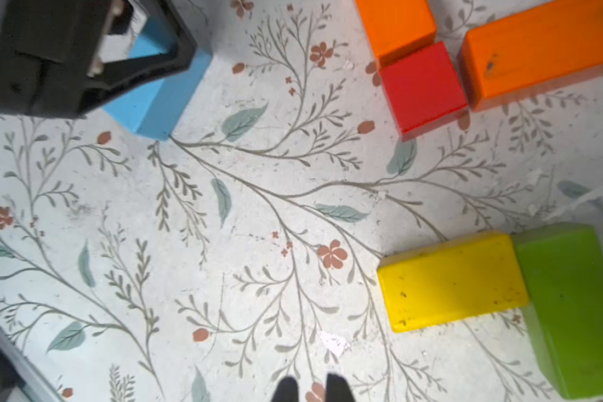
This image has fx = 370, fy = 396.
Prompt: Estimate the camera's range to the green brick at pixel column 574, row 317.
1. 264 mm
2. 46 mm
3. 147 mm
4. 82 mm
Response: 3

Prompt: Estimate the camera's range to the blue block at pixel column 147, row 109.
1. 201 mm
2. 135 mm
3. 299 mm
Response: 1

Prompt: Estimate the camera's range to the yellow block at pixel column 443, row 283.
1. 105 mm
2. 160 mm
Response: 2

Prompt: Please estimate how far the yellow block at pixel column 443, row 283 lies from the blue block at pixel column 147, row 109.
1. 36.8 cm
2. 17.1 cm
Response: 2

